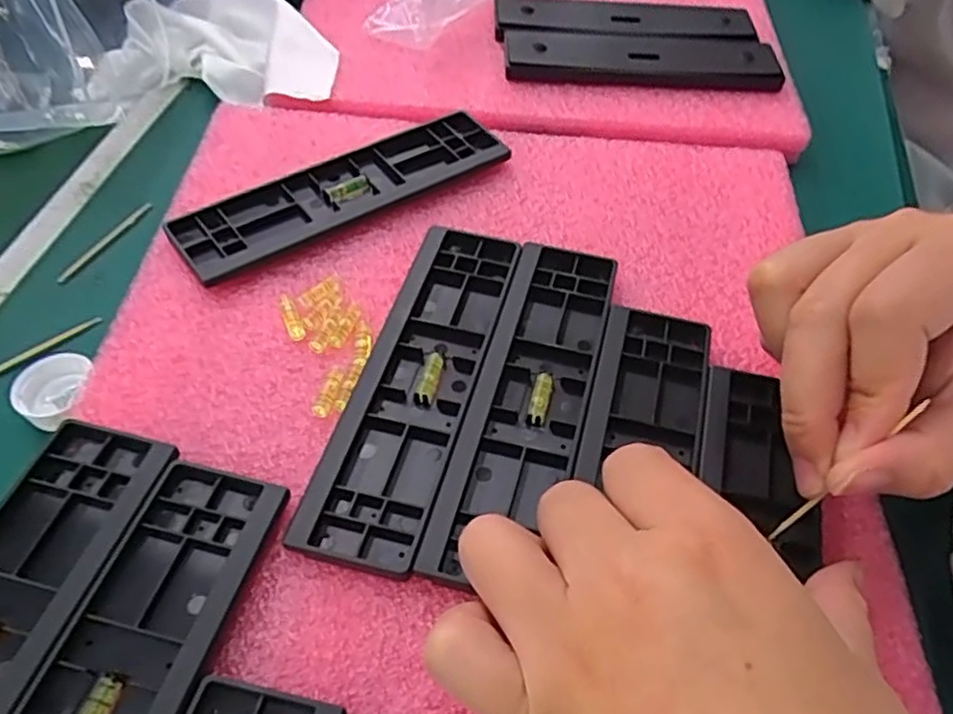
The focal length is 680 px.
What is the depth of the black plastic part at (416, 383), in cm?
26.0
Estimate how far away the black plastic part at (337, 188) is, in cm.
31.7
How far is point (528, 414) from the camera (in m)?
0.254
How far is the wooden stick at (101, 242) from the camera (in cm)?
32.1
